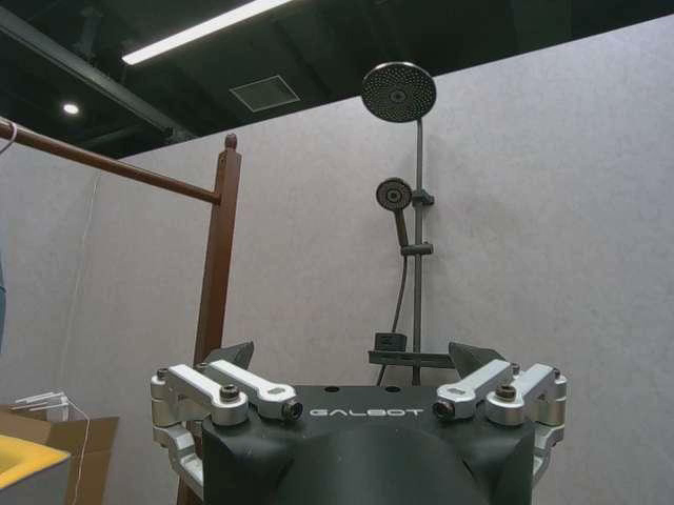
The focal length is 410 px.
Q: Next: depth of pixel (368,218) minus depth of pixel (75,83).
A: -2.97 m.
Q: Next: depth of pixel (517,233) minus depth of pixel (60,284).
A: -0.96 m.
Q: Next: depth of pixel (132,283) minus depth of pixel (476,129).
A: 0.66 m.
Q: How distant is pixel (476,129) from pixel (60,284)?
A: 2.26 m.
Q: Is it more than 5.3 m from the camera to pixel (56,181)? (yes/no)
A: No.
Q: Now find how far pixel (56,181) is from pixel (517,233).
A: 2.38 m.
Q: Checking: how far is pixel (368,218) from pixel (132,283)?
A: 1.32 m.
